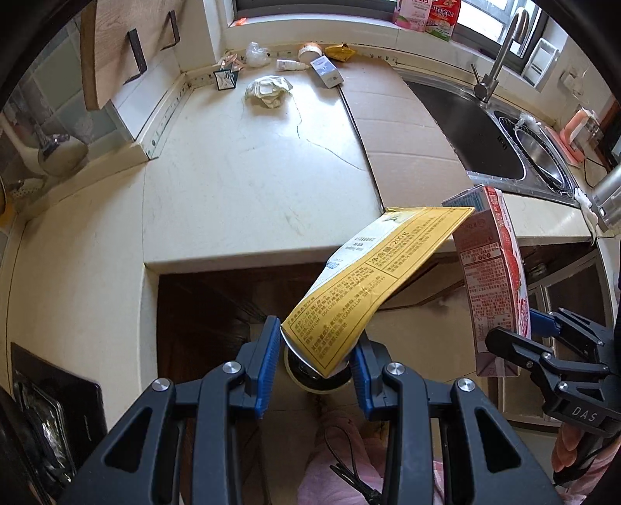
Pixel (483,352): how much farther than pixel (340,343)? Tell me briefly. -> Looks like 1.9 inches.
Depth estimate for the counter at pixel (240,186), please. Tell me briefly. -> The camera is 10.6 inches from the counter at pixel (240,186).
Tell me which of pixel (230,144) and pixel (379,332) sits nearer to the lens. Tell me briefly. -> Closer: pixel (230,144)
I'm trying to figure out if pixel (156,331) or pixel (176,146) is closer to the camera. Which? Tell me briefly. -> Pixel (156,331) is nearer.
